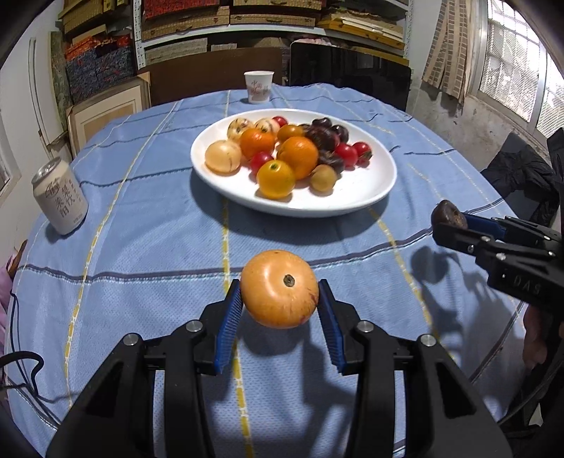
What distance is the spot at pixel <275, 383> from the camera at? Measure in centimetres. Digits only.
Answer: 11.5
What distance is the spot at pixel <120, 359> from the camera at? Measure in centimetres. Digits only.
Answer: 5.1
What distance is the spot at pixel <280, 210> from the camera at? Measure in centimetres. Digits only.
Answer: 17.5
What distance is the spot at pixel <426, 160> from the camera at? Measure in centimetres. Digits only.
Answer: 33.0
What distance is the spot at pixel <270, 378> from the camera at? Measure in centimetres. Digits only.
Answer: 11.8
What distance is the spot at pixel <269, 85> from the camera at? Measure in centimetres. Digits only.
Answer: 44.9
